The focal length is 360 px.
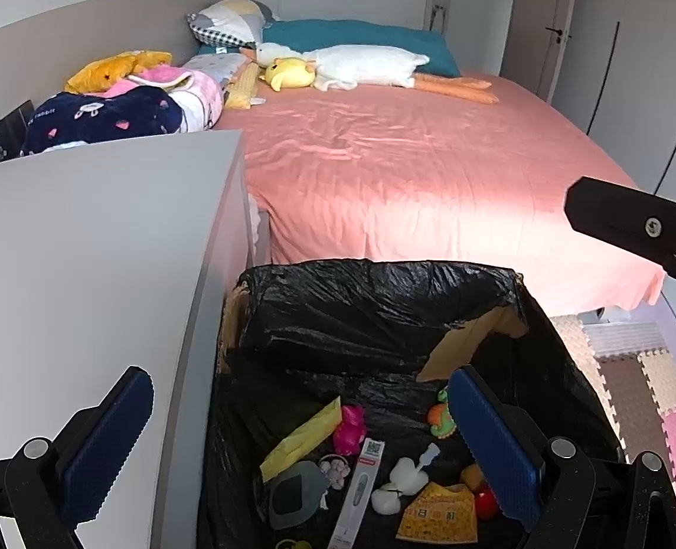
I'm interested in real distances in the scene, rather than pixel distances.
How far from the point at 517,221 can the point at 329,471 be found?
2.544ft

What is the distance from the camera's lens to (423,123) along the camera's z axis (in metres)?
1.146

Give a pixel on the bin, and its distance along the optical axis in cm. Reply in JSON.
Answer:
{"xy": [376, 307], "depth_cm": 38.5}

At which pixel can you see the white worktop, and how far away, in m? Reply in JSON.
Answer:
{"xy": [34, 285], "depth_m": 0.206}

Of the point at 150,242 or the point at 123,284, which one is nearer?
the point at 123,284

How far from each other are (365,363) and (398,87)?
1.349m

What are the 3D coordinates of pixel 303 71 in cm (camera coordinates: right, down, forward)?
(-11.9, -80.5, 127.7)

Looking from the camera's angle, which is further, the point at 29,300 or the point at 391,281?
the point at 391,281

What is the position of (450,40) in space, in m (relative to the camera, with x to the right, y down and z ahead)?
(1.298, -2.546, 3.257)

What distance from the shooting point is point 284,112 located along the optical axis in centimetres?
112.4

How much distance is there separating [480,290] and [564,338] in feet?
3.277

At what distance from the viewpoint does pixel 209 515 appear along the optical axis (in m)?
0.192

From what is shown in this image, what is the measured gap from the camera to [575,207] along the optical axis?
102 mm

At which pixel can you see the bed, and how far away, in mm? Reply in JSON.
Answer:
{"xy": [418, 166], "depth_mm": 937}

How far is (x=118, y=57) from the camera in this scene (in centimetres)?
58.9

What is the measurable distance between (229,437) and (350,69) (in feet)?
4.839

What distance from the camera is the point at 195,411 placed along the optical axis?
8.24 inches

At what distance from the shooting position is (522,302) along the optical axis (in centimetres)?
35.8

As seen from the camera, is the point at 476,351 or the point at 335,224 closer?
the point at 476,351

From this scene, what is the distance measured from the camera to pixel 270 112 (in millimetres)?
1113
